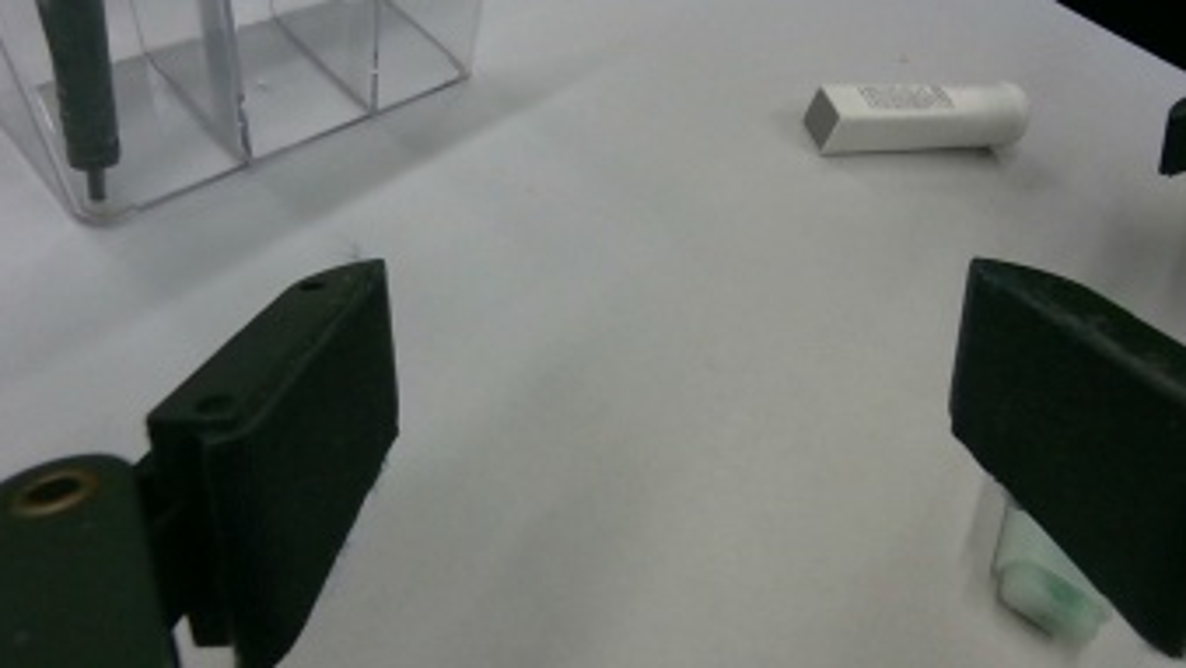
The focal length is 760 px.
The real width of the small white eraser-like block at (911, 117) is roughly 0.024m.
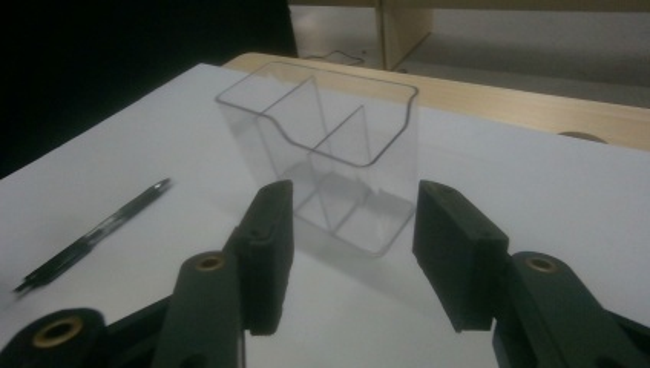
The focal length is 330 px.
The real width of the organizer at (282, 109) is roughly 0.132m.
